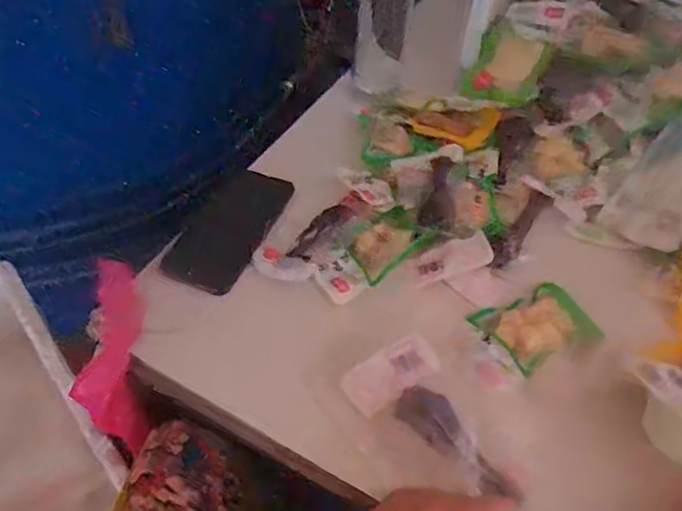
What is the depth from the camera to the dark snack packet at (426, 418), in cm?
44.6
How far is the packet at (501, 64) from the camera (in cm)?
69.3
